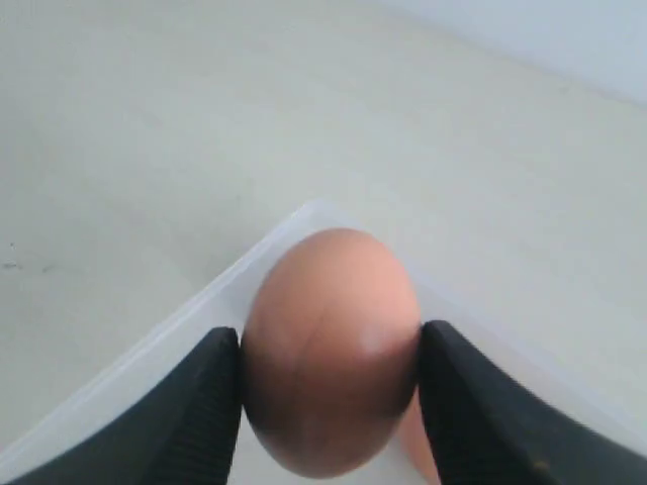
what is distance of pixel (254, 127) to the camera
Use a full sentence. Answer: Pixel (254, 127) has a depth from the camera of 0.390 meters.
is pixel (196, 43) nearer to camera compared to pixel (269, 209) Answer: no
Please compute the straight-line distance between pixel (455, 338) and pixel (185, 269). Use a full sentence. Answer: A straight line from pixel (455, 338) to pixel (185, 269) would be 0.246 meters long.
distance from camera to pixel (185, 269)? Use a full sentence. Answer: The distance between the camera and pixel (185, 269) comes out to 0.322 meters.
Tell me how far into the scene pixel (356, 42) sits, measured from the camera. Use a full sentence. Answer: Pixel (356, 42) has a depth from the camera of 0.436 meters.
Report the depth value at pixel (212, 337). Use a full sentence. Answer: Pixel (212, 337) has a depth from the camera of 0.108 meters.
